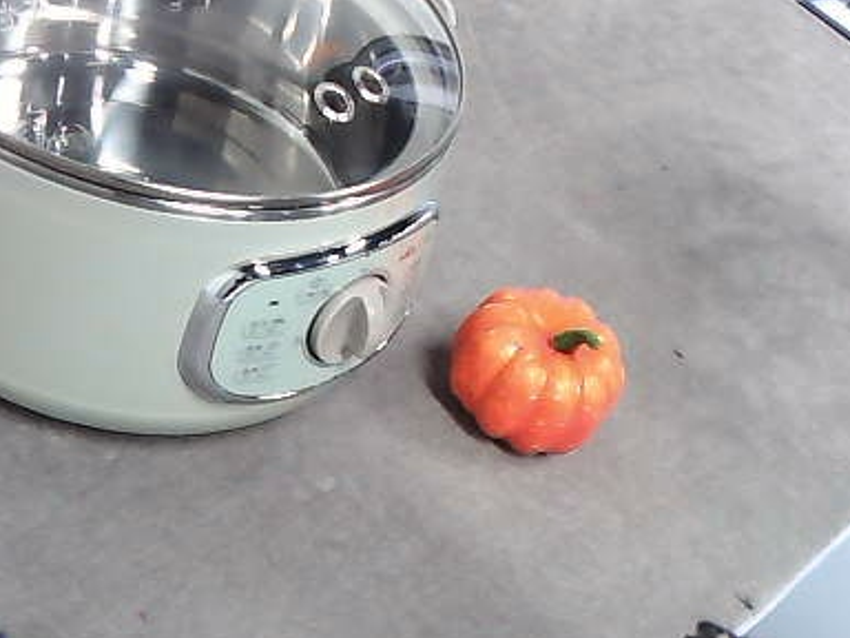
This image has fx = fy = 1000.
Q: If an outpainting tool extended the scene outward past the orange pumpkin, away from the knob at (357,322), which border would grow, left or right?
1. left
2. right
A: 2. right
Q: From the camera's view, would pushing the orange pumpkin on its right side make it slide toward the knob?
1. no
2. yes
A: 2. yes
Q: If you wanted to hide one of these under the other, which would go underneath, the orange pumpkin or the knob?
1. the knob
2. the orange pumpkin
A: 1. the knob
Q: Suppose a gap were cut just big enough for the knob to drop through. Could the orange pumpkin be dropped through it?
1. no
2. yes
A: 1. no
